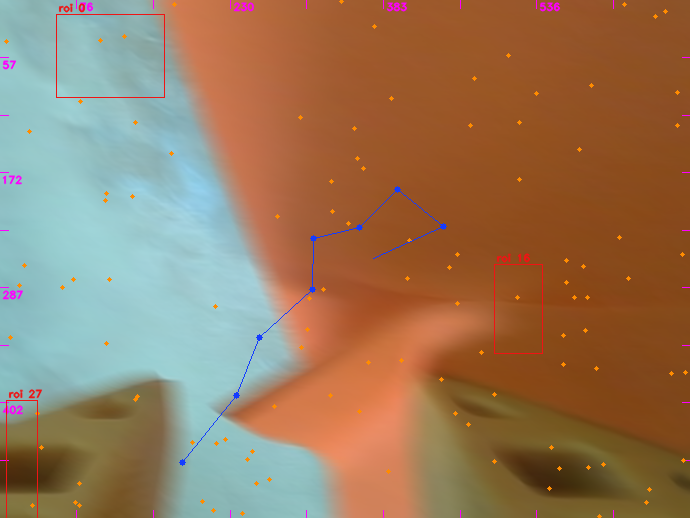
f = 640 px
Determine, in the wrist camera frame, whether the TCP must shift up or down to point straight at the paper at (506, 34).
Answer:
up
